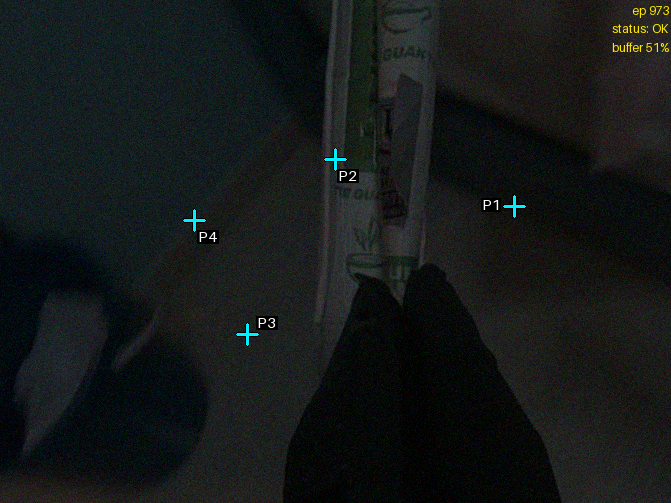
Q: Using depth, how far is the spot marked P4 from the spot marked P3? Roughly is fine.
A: 22 cm
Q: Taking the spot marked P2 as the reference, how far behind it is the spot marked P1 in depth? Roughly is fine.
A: 73 cm
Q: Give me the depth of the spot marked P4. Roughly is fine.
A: 103 cm
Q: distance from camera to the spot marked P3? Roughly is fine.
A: 94 cm
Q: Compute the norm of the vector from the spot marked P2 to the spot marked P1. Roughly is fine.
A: 77 cm
